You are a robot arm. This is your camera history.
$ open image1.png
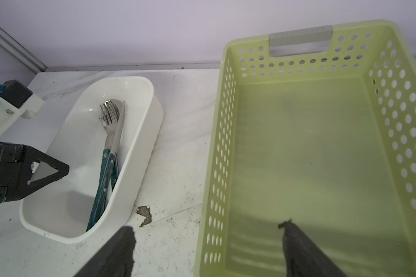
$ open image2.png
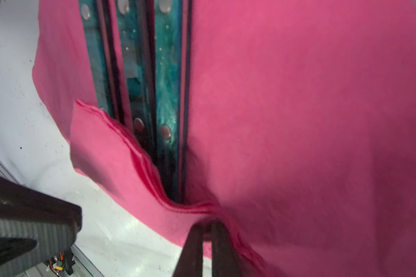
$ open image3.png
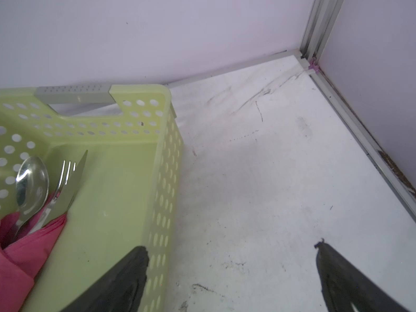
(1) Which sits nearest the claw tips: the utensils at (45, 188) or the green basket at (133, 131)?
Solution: closer: the green basket
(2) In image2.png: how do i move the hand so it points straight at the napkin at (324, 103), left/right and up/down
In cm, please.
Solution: 3.3 cm to the right and 6.7 cm up, roughly.
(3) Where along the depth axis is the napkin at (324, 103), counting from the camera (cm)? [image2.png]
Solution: Somewhere near 5.4 cm.
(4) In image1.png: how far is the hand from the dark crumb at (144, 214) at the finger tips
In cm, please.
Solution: 23.3 cm from the fingertips.
